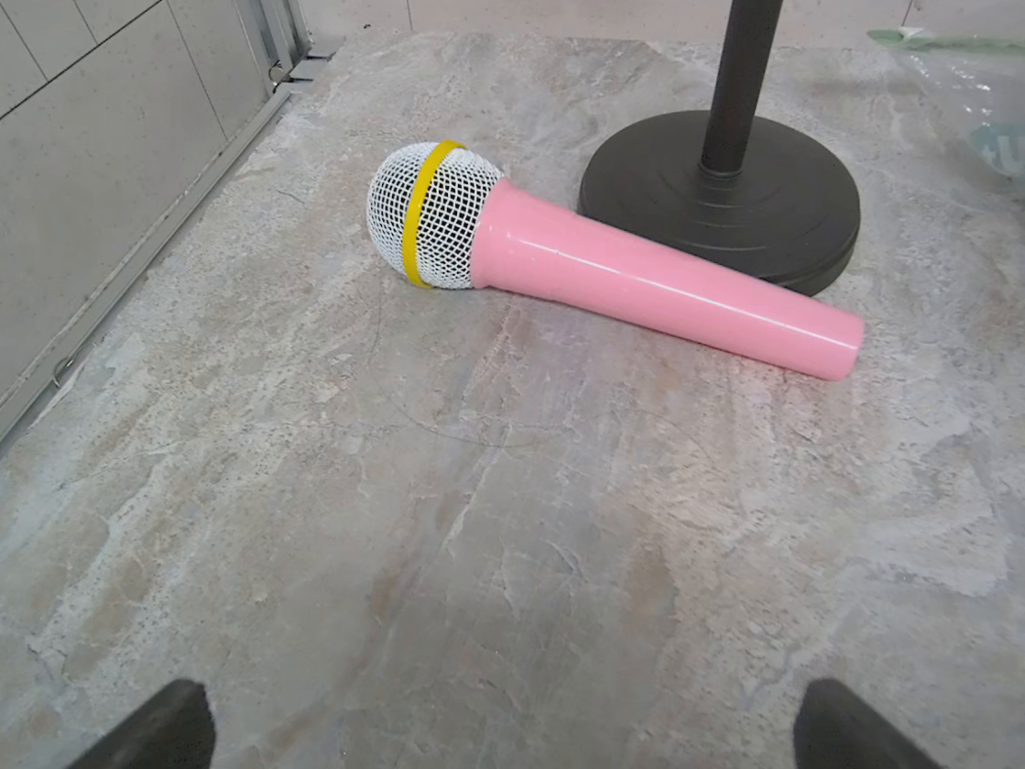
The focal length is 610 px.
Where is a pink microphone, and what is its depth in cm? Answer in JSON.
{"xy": [468, 234], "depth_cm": 21.5}
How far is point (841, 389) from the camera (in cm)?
20.0
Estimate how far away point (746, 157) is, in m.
0.252
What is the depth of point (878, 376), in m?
0.203
